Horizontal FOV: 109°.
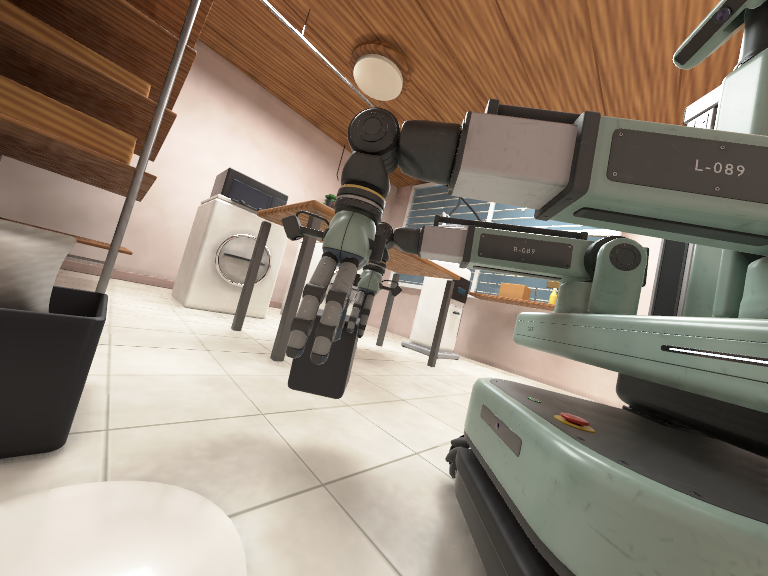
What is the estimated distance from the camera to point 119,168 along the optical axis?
4.679 feet

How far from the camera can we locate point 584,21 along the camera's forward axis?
189.5 centimetres

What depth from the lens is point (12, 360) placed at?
0.40 metres

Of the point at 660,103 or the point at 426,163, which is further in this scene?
the point at 660,103

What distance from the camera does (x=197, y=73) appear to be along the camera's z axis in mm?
2906

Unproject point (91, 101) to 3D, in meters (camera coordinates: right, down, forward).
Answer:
(-1.651, -1.053, 1.553)

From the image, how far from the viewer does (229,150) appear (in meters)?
3.19

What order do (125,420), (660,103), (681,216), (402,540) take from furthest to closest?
(660,103), (125,420), (402,540), (681,216)

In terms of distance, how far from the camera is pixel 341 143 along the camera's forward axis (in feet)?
13.60

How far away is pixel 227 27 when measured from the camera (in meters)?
2.65

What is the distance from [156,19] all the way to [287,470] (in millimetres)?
2787

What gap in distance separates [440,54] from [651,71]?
162.1cm

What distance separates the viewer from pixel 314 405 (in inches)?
34.44

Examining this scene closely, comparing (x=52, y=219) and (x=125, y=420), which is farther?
(x=52, y=219)

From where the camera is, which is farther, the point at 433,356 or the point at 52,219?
the point at 52,219

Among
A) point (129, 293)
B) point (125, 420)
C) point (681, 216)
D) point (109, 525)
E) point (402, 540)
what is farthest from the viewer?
point (129, 293)

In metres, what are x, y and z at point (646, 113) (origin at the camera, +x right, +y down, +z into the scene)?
(2.336, -1.553, 2.449)

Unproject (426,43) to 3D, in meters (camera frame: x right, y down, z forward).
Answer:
(0.358, -2.061, 2.320)

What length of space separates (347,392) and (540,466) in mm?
848

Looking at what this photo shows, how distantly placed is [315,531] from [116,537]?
0.24 metres

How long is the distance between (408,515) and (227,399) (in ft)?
1.84

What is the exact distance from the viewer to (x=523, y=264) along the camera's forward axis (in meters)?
0.61

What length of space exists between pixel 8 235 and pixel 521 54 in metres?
3.05
